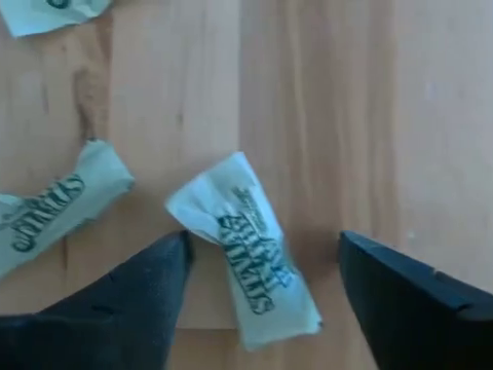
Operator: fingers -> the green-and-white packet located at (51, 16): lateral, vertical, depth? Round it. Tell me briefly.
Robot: Approximately 7 cm to the left, 7 cm up and 3 cm forward.
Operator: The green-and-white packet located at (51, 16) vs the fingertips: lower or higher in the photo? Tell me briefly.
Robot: The green-and-white packet located at (51, 16) is higher in the photo.
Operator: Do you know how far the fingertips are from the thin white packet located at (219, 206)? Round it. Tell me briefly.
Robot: 2 cm.
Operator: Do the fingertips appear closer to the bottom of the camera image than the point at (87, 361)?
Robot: No.
